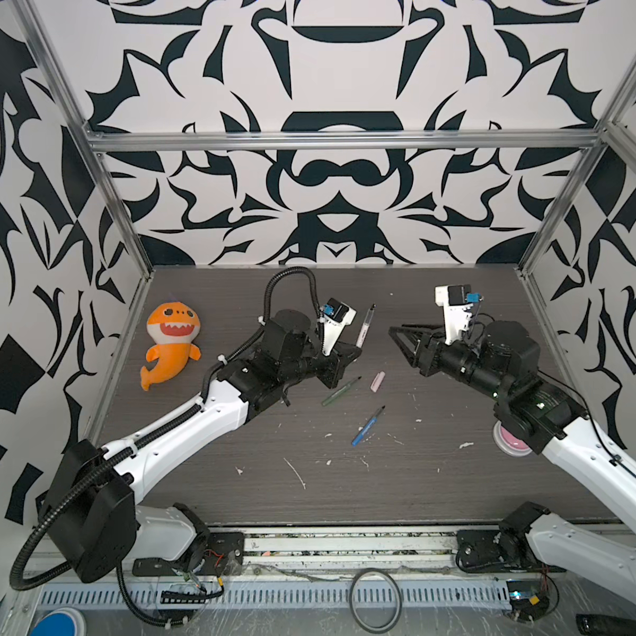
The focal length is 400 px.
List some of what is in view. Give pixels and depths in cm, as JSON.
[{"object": "dark green pen", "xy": [332, 397], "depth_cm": 95.8}, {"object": "blue round button", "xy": [57, 621], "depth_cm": 66.6}, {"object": "white slotted cable duct", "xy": [370, 597], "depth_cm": 70.9}, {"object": "black cable loop", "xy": [400, 601], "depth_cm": 69.0}, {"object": "green lit circuit board", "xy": [523, 595], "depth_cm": 71.7}, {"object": "orange shark plush toy", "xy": [173, 327], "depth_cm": 98.5}]
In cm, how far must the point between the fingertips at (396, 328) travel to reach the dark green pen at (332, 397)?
32.7
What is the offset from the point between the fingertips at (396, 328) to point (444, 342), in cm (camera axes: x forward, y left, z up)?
-8.4, -5.8, -1.8
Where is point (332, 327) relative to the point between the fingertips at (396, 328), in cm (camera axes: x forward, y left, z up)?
-1.6, 11.4, 0.2
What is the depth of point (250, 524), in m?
0.791
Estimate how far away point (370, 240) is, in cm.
121.2
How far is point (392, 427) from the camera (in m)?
0.913
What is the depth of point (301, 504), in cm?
81.6
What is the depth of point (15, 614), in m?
0.691
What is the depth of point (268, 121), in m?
0.951
